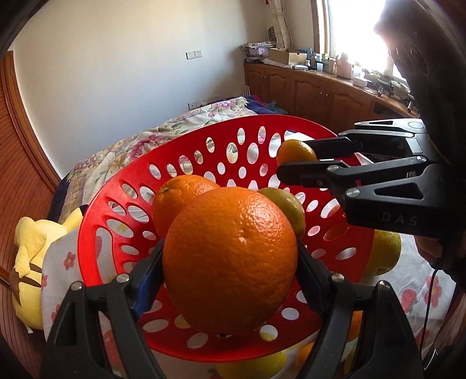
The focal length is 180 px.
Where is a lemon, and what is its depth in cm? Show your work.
Pixel: (285, 200)
Endpoints: (270, 187), (305, 226)
Span in the image = √((305 − 270)² + (226 − 187)²) = 52 px
True span ≈ 5.1 cm
Distance = focal length × true span / span in the image = 180 × 5.1 / 52 = 17.7 cm
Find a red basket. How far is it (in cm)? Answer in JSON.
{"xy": [345, 254], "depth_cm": 10.6}
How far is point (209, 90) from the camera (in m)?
1.821
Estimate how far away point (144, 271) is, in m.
0.071
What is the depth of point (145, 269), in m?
0.073
